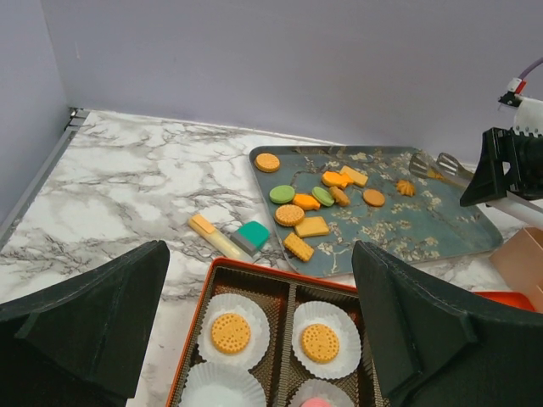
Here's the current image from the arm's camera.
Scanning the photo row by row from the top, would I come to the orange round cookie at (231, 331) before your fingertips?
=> no
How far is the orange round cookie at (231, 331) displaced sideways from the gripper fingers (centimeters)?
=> left 4.5 cm
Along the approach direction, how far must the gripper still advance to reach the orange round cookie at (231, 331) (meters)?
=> around 0.061 m
